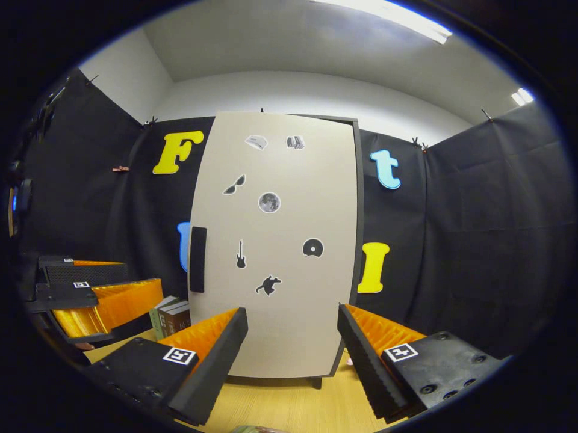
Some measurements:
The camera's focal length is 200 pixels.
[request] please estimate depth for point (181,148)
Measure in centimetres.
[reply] 87cm
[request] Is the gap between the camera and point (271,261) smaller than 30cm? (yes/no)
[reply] no
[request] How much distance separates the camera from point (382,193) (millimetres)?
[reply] 964mm
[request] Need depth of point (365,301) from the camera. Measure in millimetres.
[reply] 856mm
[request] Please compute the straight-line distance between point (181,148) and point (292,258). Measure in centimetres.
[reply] 93cm
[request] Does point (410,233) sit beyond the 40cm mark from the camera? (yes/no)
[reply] yes
